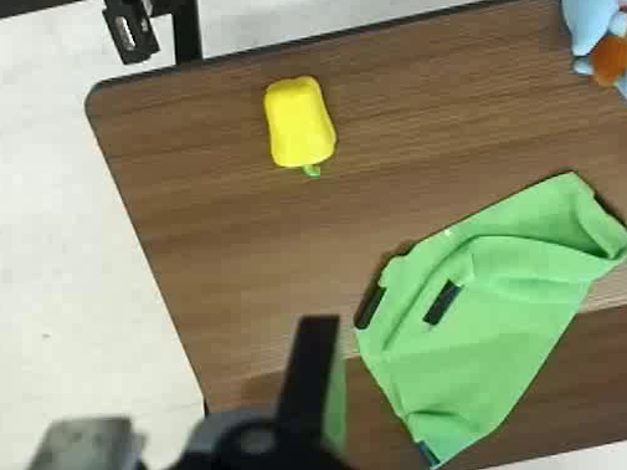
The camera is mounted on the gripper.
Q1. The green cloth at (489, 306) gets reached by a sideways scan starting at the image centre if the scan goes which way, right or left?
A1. right

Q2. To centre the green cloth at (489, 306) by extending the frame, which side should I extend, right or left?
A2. right

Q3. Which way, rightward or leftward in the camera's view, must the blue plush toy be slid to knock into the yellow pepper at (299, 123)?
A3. leftward

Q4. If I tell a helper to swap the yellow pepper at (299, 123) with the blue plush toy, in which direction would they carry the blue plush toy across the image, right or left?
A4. left

